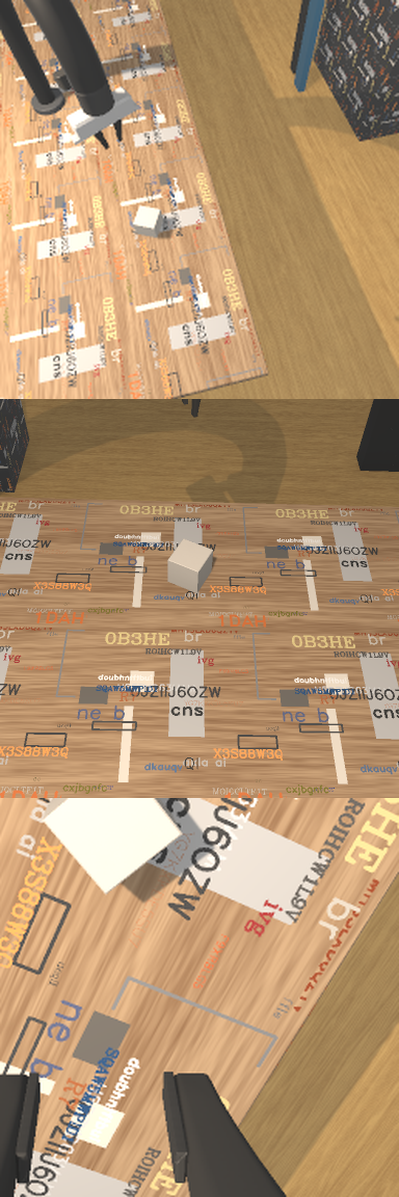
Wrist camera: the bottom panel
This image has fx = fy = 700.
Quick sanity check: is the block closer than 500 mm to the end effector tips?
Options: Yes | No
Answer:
Yes
